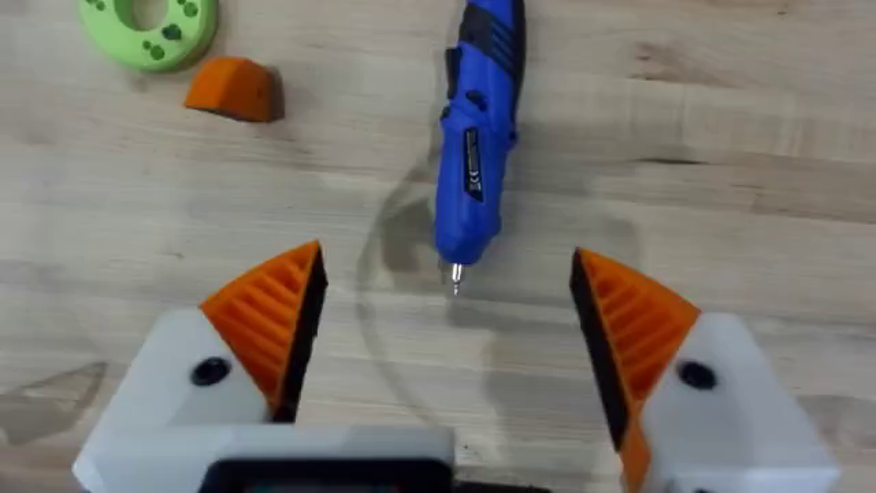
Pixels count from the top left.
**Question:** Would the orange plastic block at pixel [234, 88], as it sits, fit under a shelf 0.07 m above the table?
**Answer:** no

